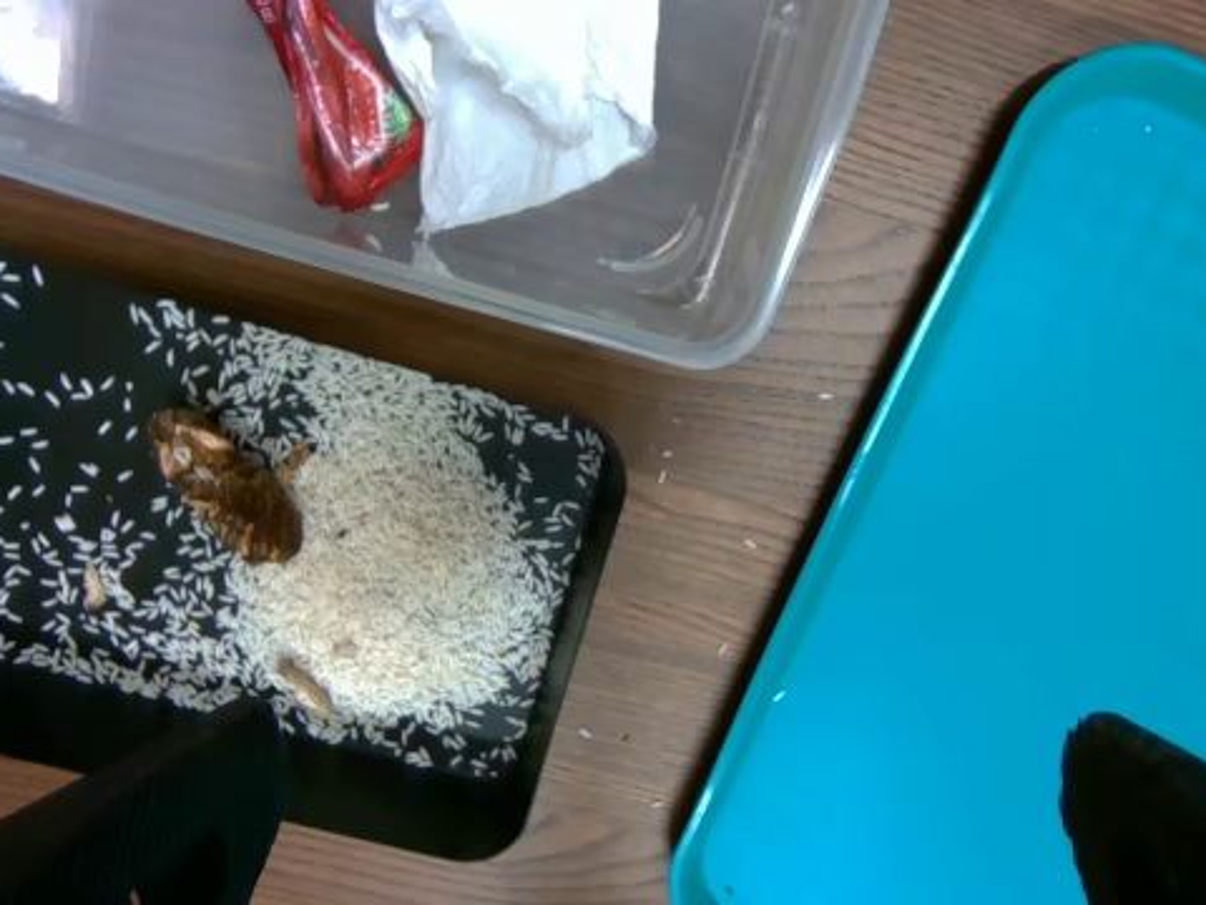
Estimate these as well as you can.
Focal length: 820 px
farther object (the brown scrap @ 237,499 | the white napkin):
The brown scrap.
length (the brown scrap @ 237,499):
7cm.
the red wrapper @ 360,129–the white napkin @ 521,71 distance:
6cm.
